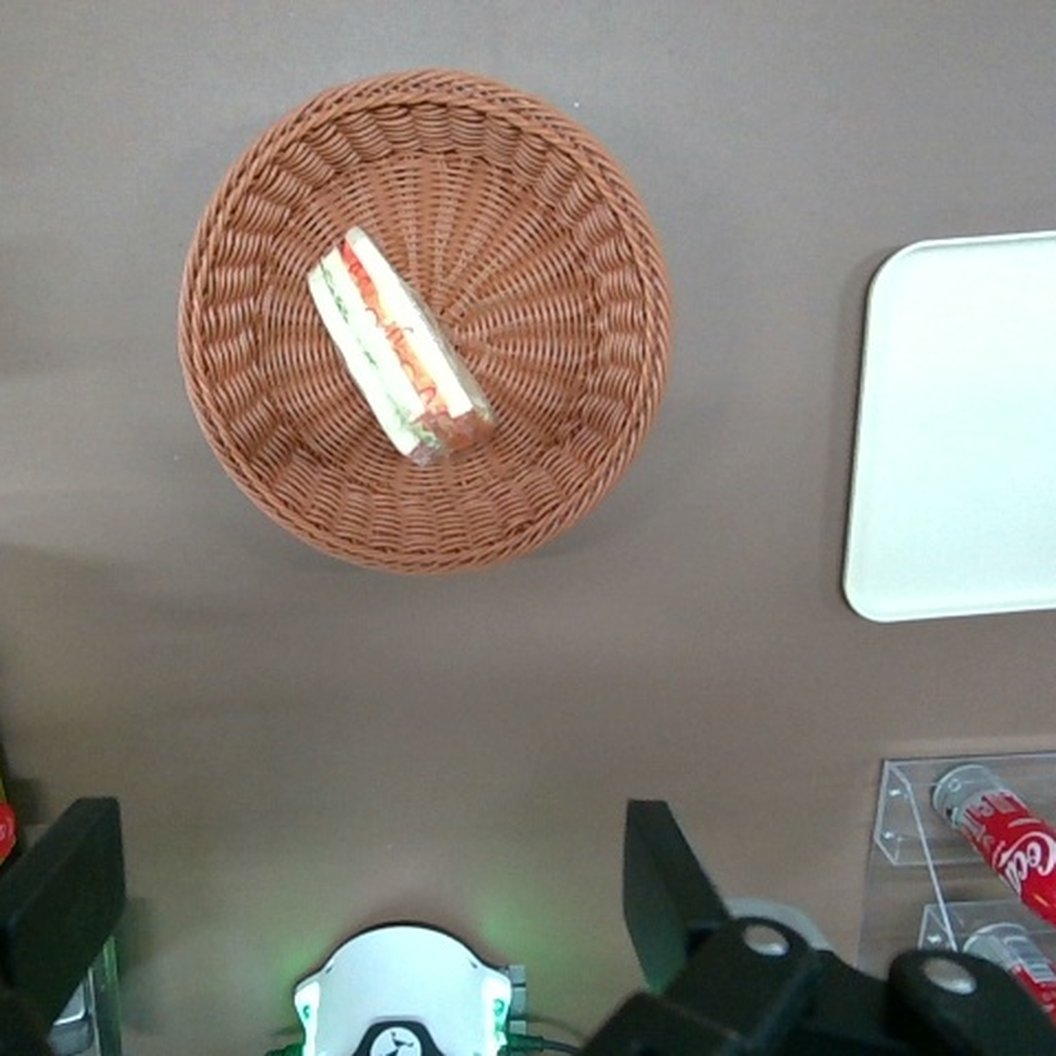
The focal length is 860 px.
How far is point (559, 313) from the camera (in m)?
0.541
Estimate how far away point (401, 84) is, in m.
0.459
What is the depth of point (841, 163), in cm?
52.8
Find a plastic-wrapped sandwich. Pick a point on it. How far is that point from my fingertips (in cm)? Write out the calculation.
Where the fingertips would meet: at (380, 812), depth ≈ 16.3 cm
Plastic-wrapped sandwich: at (430, 408), depth ≈ 45.1 cm
Forward = object depth - fingertip depth = 45.1 - 16.3 = 28.8 cm
Right of the fingertips ≈ 0.5 cm
Down from the fingertips ≈ -12.2 cm
Total distance = √(forward² + right² + down²) = √(28.8² + 0.5² + (-12.2)²) = 31.3 cm
